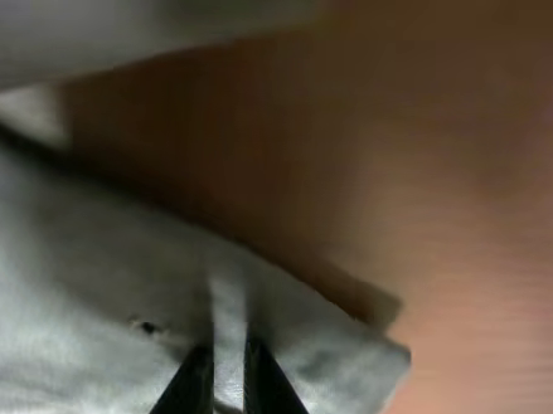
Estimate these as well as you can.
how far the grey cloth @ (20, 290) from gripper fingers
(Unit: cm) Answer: 5.0 cm
